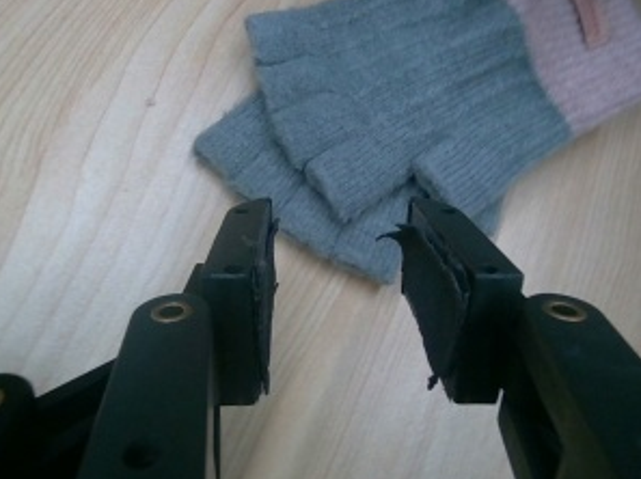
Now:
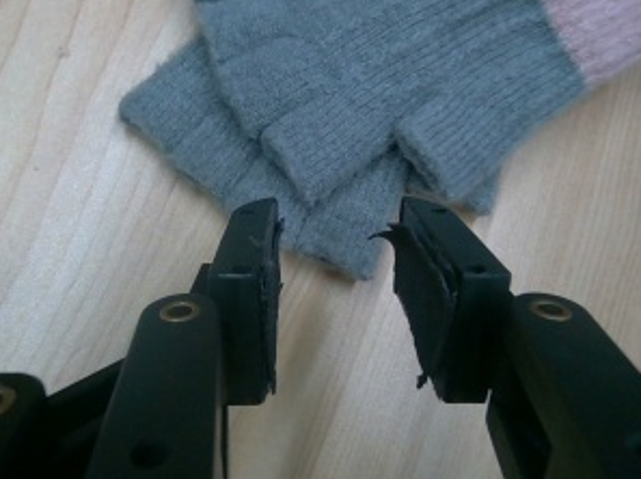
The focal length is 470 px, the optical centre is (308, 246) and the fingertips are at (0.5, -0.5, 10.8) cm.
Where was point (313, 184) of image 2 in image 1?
[346, 205]
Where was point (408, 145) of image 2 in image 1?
[424, 176]
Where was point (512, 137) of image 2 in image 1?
[510, 172]
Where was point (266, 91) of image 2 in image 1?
[310, 133]
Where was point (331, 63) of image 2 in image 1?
[362, 112]
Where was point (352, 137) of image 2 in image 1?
[378, 169]
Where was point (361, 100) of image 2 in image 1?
[386, 141]
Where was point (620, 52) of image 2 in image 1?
[600, 106]
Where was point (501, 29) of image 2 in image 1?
[500, 87]
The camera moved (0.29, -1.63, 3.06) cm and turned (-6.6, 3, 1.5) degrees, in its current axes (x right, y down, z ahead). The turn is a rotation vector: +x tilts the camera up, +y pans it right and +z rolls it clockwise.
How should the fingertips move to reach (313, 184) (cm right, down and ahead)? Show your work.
Same point in image 1: (346, 205)
Lens distortion: small
Without the rotation = (346, 205) rotated by (6.6, -3, -1.5) degrees = (320, 149)
Shift in y = 149 − 184 = -35 px
Pixels from centre = 149 − 246 = -97 px
Depth = (focal length × move down − pixels from centre × move ahead) ÷ shift = (470 × (-1.63) − (-97) × 3.06) ÷ (-35) = (-766.1 − (-296.82)) ÷ (-35) = -469.28 ÷ (-35) = 13.4 cm
Right of the camera = (x − centre x) × depth ÷ focal length = (313 − 308) × 13.4 ÷ 470 = 0.1 cm
Down from the camera = (y − centre y) × depth ÷ focal length = (184 − 246) × 13.4 ÷ 470 = -1.8 cm
From the fingertips = (right, down, depth) − fingertips = (0.1, -1.8, 13.4) − (0.5, -0.5, 10.8) = (-0.4, -1.3, 2.6) cm
If I closed now, would that point be between the fingertips? no
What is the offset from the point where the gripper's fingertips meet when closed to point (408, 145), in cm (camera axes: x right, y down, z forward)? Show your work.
Same point in image 1: (424, 176)
Lens distortion: small
Without the rotation = (424, 176) rotated by (6.6, -3, -1.5) degrees = (398, 118)
Shift in y = 118 − 145 = -27 px
Pixels from centre = 118 − 246 = -128 px
Depth = (focal length × move down − pixels from centre × move ahead) ÷ shift = (470 × (-1.63) − (-128) × 3.06) ÷ (-27) = (-766.1 − (-391.68)) ÷ (-27) = -374.42 ÷ (-27) = 13.9 cm
Right of the camera = (x − centre x) × depth ÷ focal length = (408 − 308) × 13.9 ÷ 470 = 3.0 cm
Down from the camera = (y − centre y) × depth ÷ focal length = (145 − 246) × 13.9 ÷ 470 = -3.0 cm
From the fingertips = (right, down, depth) − fingertips = (3.0, -3.0, 13.9) − (0.5, -0.5, 10.8) = (2.5, -2.5, 3.1) cm
If I closed now, would that point be between the fingertips? no
